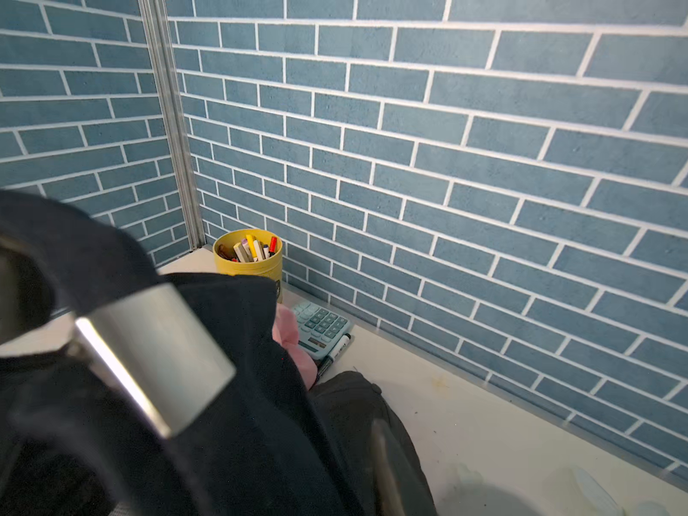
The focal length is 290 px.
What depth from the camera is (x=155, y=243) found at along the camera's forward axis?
718 mm

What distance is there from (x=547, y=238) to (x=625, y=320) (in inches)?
5.43

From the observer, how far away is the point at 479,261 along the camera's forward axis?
1.531 ft

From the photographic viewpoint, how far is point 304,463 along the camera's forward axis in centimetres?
7.5

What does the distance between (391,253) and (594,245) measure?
0.898 feet

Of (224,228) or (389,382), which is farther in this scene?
(224,228)

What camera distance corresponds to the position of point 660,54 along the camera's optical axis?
308mm

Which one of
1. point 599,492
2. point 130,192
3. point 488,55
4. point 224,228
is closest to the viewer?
point 488,55

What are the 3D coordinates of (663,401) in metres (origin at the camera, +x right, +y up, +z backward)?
(0.433, -0.182, -0.416)

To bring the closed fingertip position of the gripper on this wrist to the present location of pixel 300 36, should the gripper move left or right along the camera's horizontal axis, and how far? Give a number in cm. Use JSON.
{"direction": "left", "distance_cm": 6.4}

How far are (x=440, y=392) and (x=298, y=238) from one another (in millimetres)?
390

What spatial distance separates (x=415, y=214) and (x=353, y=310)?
0.250 metres

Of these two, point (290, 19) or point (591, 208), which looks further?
point (290, 19)

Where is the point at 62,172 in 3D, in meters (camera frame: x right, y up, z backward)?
(-0.539, 0.153, -0.524)

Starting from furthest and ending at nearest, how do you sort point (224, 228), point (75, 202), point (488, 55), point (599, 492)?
point (224, 228) → point (75, 202) → point (599, 492) → point (488, 55)

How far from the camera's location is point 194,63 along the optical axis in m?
0.590

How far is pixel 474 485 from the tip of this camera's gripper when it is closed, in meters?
0.406

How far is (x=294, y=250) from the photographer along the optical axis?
25.88 inches

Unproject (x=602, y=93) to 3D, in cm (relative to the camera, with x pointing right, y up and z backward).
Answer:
(27.7, 16.5, -33.6)

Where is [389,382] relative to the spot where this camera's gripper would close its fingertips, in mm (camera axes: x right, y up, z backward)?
(82, -145, -402)

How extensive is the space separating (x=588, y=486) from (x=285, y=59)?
74.1 centimetres

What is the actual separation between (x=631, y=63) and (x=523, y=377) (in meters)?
0.418

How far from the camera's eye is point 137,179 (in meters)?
0.643

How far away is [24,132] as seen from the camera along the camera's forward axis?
467 mm

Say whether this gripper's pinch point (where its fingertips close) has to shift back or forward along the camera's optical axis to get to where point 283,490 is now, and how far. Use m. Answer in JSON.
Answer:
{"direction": "back", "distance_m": 0.026}

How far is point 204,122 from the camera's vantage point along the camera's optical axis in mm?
643

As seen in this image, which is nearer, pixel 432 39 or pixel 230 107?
pixel 432 39
